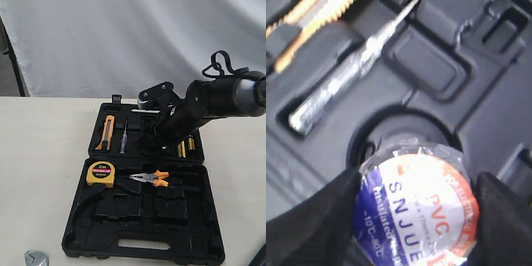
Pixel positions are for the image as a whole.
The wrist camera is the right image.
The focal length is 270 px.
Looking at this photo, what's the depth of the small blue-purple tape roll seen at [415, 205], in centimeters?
10.0 cm

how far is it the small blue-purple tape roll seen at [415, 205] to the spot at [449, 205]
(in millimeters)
13 mm

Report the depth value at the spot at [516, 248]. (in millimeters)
77 mm

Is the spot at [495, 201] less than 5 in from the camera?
yes

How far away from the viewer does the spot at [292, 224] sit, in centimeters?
7.4 cm

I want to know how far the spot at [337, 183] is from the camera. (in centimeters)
10.1 cm

